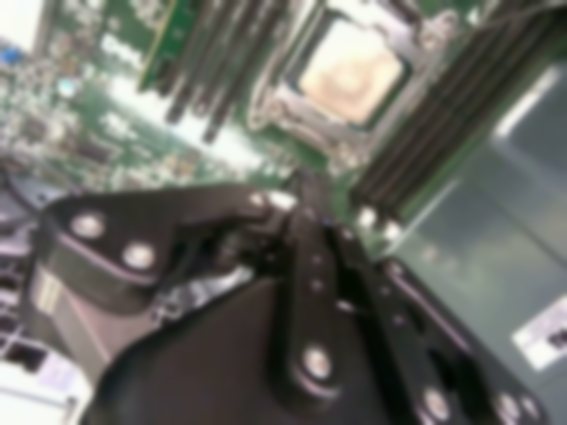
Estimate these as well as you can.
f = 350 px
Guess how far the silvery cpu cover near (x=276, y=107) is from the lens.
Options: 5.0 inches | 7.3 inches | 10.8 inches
7.3 inches
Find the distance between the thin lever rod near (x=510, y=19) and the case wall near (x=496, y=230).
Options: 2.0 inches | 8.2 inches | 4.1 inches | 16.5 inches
4.1 inches
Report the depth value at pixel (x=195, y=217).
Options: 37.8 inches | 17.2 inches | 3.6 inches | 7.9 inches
3.6 inches
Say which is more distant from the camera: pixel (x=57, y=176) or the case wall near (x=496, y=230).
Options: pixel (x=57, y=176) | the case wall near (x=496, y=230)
pixel (x=57, y=176)
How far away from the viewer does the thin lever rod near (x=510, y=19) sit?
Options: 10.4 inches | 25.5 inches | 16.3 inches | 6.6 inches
6.6 inches
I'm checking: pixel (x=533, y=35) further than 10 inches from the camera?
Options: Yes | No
No
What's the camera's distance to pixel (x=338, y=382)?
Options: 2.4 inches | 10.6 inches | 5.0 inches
2.4 inches
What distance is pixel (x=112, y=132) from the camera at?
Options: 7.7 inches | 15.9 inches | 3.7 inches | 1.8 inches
7.7 inches
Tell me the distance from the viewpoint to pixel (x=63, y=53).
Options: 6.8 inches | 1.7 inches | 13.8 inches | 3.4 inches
6.8 inches
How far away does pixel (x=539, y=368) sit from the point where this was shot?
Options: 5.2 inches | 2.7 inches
5.2 inches
